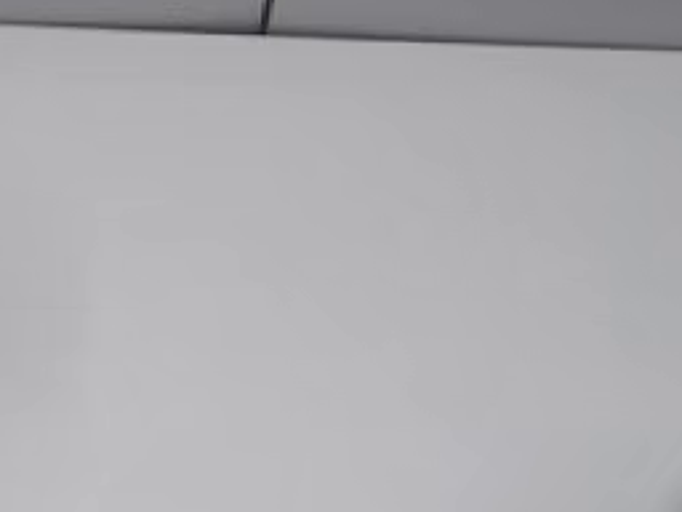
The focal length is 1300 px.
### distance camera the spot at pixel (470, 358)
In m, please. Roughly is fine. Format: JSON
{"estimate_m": 0.51}

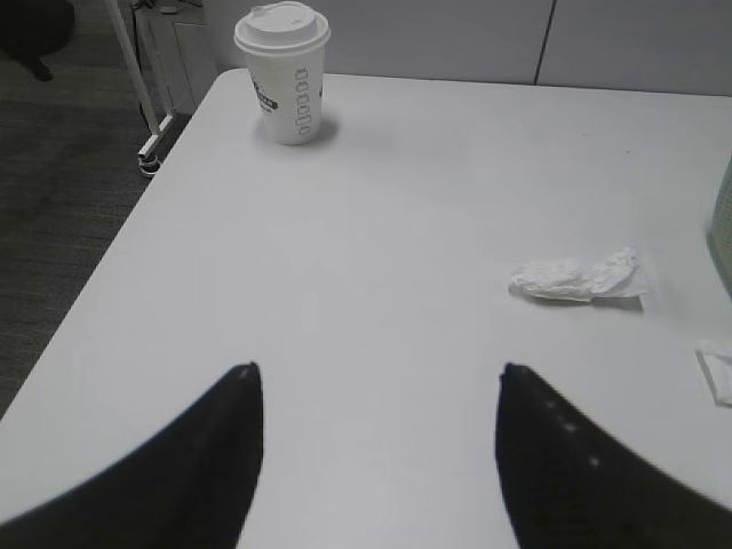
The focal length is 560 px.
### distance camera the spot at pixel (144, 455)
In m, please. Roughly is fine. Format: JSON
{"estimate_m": 0.08}

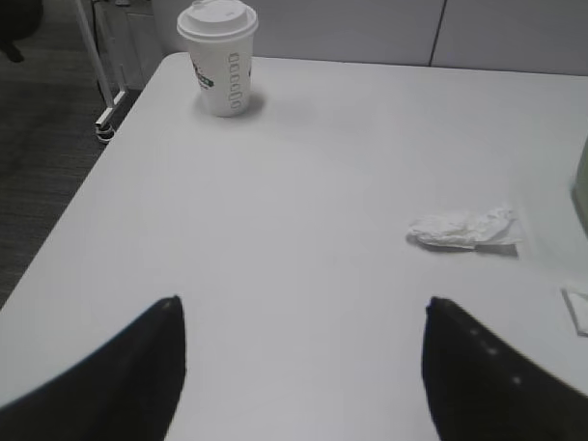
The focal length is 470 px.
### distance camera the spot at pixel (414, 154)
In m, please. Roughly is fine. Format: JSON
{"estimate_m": 0.55}

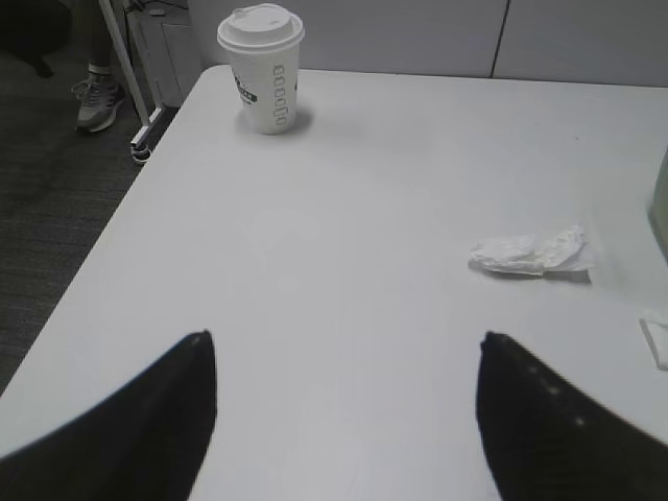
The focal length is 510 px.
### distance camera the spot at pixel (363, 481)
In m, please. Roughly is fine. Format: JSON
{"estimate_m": 0.33}

